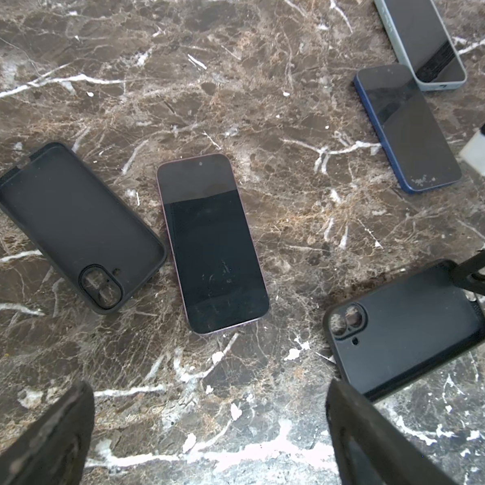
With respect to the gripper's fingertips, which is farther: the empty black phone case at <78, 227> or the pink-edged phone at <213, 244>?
The empty black phone case.

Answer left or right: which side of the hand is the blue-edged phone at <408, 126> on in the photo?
Right.

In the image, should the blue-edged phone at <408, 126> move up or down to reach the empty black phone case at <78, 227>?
Down.

